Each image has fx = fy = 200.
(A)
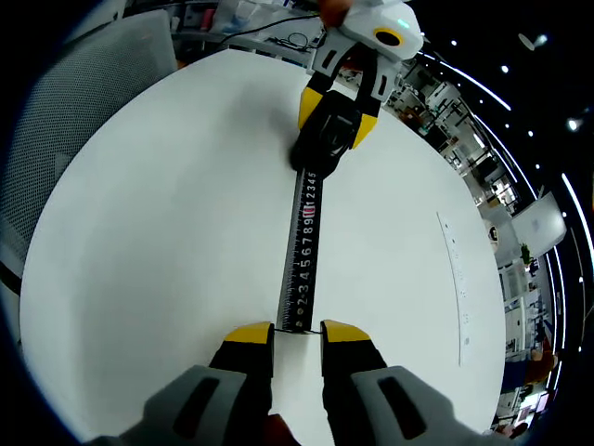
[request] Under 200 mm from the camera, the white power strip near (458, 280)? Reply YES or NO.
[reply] NO
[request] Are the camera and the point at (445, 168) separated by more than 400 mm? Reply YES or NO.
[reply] YES
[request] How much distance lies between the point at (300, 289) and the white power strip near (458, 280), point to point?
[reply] roughly 319 mm
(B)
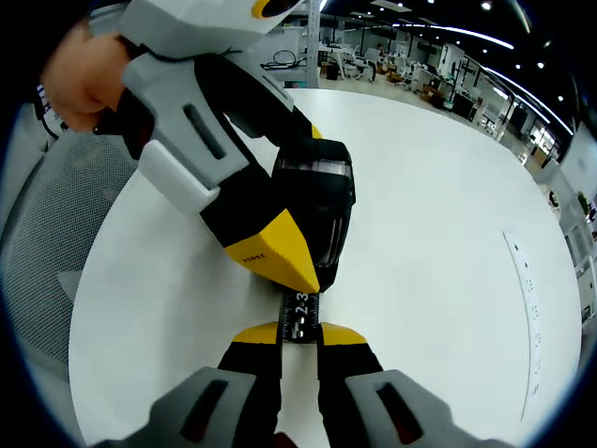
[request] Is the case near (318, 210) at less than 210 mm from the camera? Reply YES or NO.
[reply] YES
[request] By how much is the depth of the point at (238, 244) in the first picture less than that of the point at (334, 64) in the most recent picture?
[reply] 2980 mm
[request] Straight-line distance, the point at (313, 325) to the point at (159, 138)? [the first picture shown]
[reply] roughly 234 mm
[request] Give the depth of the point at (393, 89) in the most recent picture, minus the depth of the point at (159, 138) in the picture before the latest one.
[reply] 3025 mm
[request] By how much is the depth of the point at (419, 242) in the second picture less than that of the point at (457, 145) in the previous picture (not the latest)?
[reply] 3502 mm
